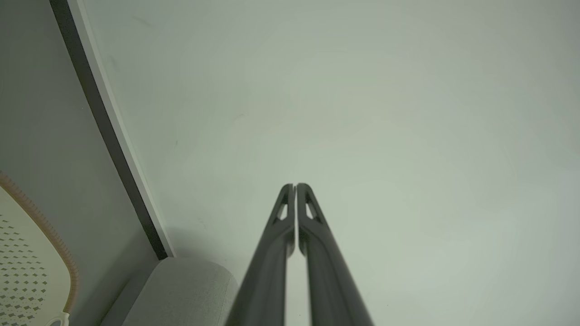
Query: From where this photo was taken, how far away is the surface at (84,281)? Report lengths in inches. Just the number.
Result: 20.4
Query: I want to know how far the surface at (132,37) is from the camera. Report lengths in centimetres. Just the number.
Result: 46.6
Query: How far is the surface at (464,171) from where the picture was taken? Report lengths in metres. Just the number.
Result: 0.633
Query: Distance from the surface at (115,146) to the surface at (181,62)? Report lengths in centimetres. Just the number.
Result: 31.0
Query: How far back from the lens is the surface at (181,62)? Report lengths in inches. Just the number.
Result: 19.4
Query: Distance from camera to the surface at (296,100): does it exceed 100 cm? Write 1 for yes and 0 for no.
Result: 0
